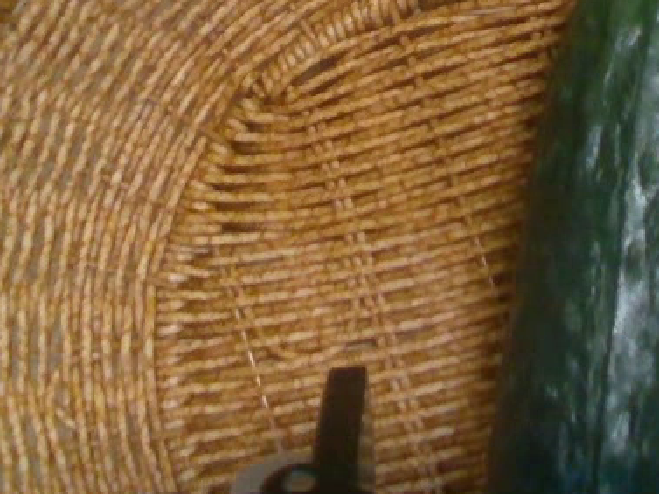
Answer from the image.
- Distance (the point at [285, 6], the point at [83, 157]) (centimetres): 5.9
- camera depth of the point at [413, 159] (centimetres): 25.1
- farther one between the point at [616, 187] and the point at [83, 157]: point at [83, 157]
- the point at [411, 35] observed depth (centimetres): 25.1
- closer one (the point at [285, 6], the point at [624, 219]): point at [624, 219]
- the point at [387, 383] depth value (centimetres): 25.1
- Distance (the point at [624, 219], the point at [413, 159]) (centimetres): 6.2
